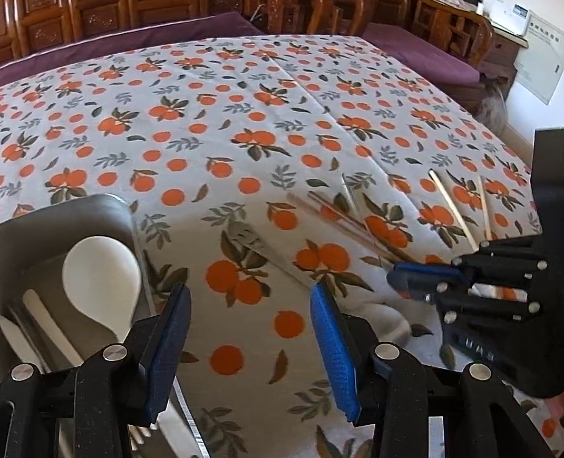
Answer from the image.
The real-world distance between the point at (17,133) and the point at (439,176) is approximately 54.5 cm.
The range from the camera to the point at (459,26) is 103.3 cm.
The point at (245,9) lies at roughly 104.0 cm from the camera.
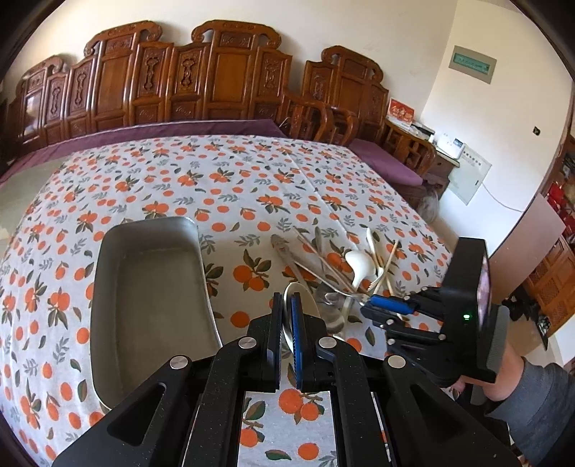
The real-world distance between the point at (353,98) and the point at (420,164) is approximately 64.5 cm.
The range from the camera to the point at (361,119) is 135.9 cm.
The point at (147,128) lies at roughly 84.2 cm from the camera.
